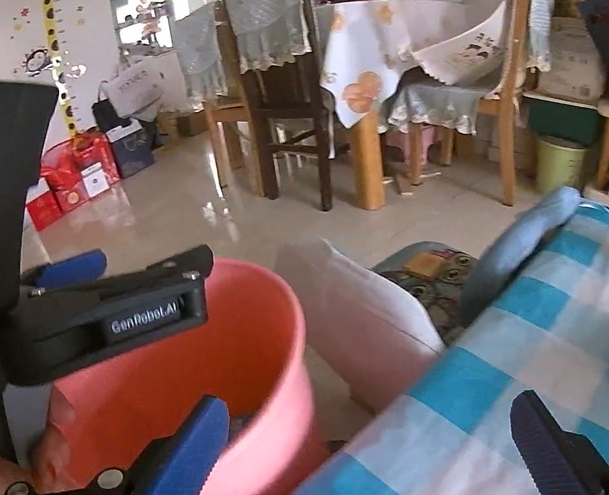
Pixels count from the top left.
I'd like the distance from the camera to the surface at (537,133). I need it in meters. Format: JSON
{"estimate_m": 1.232}
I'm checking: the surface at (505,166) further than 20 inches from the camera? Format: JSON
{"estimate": true}
